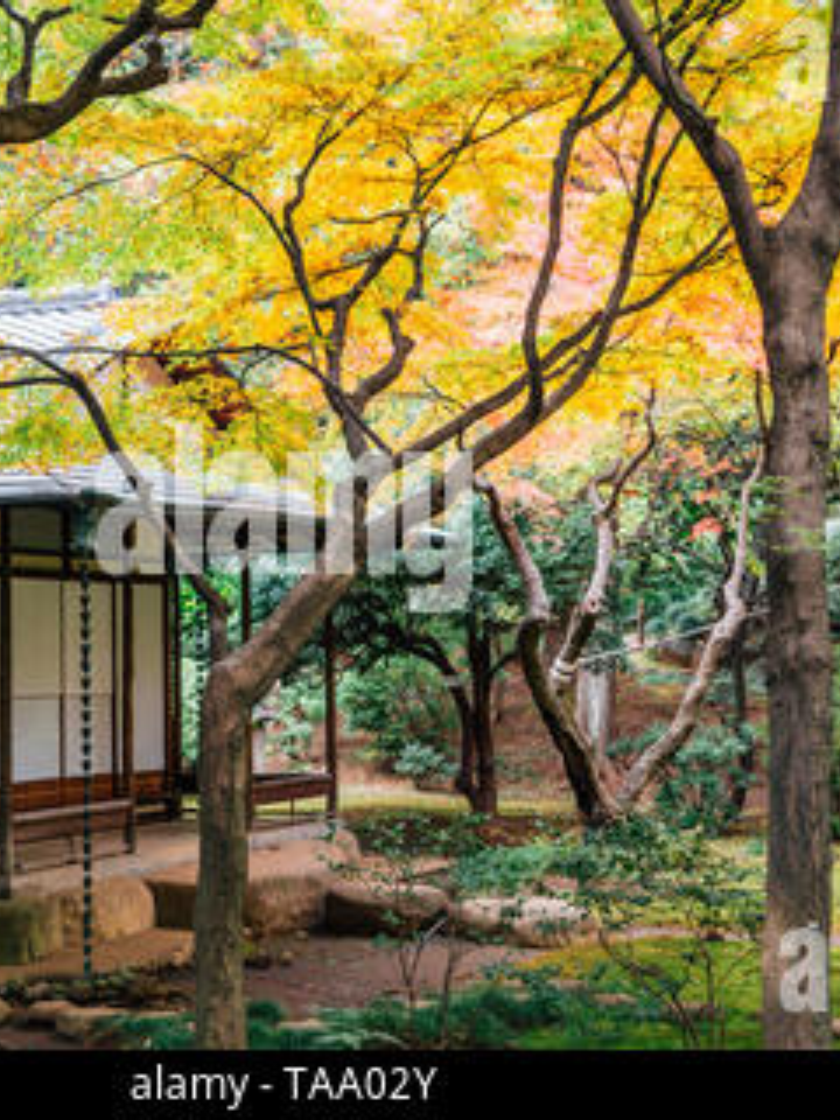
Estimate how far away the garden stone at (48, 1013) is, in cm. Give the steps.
Opposite edges: (26, 1008), (74, 1008)
Physical size ≈ 29.0 cm
Apparent size = 74 - 26 = 48 px
Focal length ≈ 1450 px
Depth = focal length * physical size / apparent size = 1450 * 29.0 / 48 = 876.0 cm
